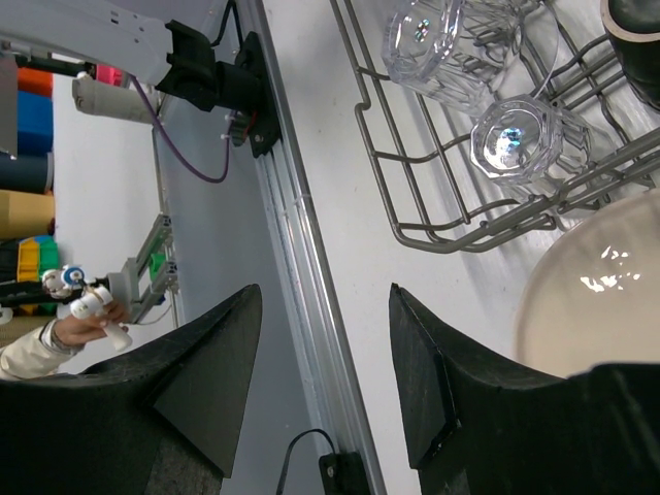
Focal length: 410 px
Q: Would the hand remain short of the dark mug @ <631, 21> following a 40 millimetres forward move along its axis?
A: yep
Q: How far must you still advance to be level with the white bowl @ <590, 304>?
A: 54 millimetres
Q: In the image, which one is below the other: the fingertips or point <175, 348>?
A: point <175, 348>
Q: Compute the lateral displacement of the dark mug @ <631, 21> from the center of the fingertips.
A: 129 millimetres right
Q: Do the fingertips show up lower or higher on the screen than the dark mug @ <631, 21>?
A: lower
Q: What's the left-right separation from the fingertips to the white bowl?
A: 164 millimetres right
